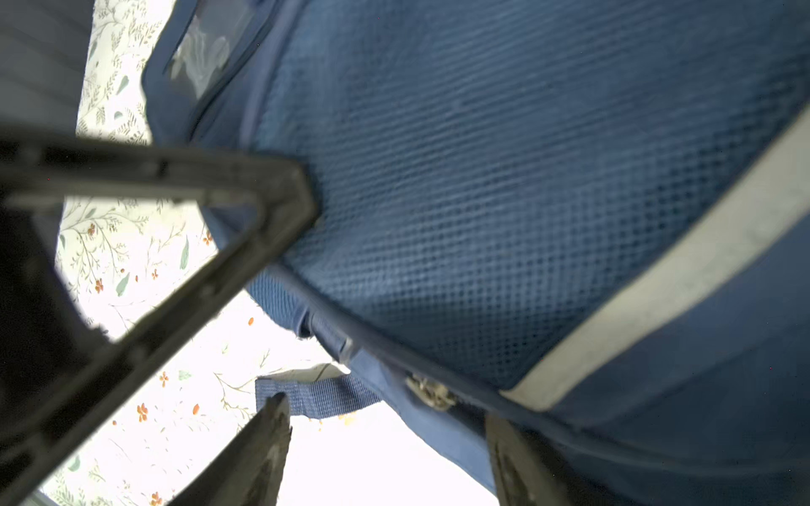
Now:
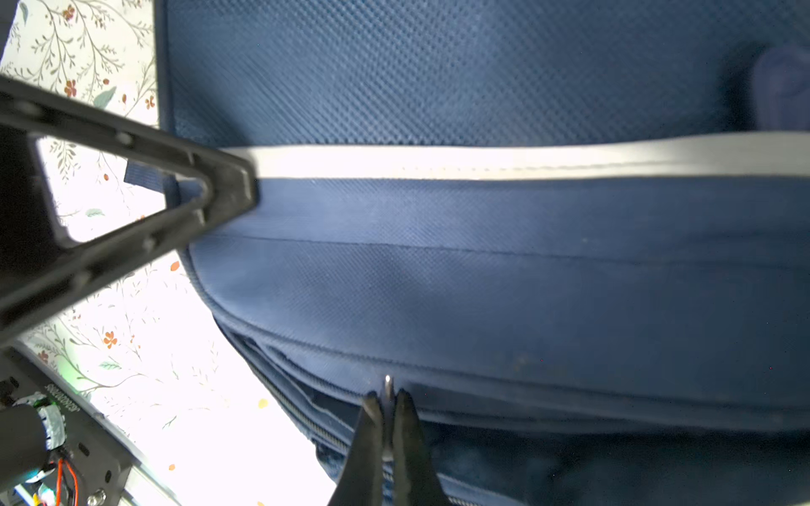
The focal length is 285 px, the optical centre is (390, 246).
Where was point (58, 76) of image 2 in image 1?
[90, 279]
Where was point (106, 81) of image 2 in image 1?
[122, 270]
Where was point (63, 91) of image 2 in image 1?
[94, 289]
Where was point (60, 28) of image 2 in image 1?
[86, 242]
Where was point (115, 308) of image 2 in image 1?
[155, 468]
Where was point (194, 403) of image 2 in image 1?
out of view
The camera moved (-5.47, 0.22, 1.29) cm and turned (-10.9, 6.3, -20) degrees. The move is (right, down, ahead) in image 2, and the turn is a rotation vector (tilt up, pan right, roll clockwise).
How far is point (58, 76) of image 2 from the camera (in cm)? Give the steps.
Same point in image 1: (90, 279)
Lens distortion: small, but non-square pixels can throw off triangulation
Depth by eye ≈ 29.1 cm
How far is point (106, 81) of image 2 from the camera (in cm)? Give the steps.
Same point in image 1: (122, 270)
Lens distortion: small, but non-square pixels can throw off triangulation
Depth by eye ≈ 27.3 cm
